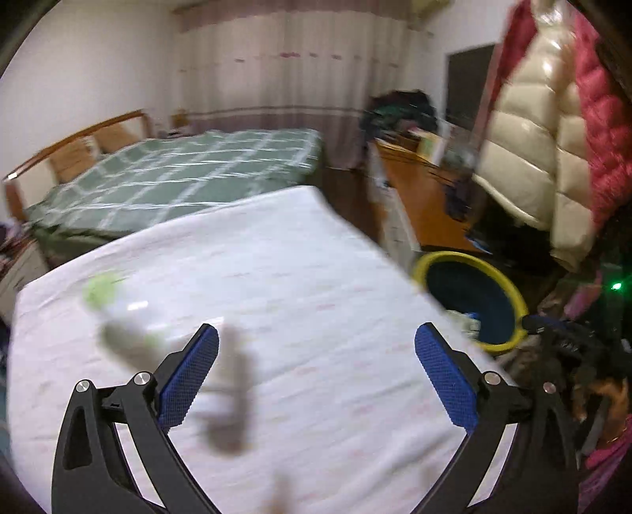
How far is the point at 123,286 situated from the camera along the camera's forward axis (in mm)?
267

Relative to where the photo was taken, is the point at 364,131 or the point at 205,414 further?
the point at 364,131

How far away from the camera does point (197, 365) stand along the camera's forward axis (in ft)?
0.280

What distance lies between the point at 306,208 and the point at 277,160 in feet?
2.986

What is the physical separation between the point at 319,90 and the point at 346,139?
0.691 m

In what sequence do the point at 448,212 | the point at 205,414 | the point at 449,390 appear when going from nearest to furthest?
the point at 449,390
the point at 205,414
the point at 448,212

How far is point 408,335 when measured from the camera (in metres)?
0.237

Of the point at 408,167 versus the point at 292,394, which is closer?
the point at 292,394

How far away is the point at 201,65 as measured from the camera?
2.112 m

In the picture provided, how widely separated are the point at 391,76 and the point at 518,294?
115.79 inches

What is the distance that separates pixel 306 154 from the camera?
4.333 feet

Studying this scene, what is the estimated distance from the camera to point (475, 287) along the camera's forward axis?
437mm

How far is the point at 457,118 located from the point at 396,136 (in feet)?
1.953

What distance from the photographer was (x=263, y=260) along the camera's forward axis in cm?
32.2

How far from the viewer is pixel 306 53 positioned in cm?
204.0

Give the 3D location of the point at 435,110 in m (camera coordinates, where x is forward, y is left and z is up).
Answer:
(1.753, -1.141, 1.400)

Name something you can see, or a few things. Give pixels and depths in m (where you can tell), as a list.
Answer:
- green checked cover [178,178]: 1.085 m
- green cap [102,288]
- wooden desk [427,210]: 0.862 m
- white tablecloth [296,277]: 0.300 m

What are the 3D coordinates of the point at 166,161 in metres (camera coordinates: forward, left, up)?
(1.385, 1.034, 0.697)
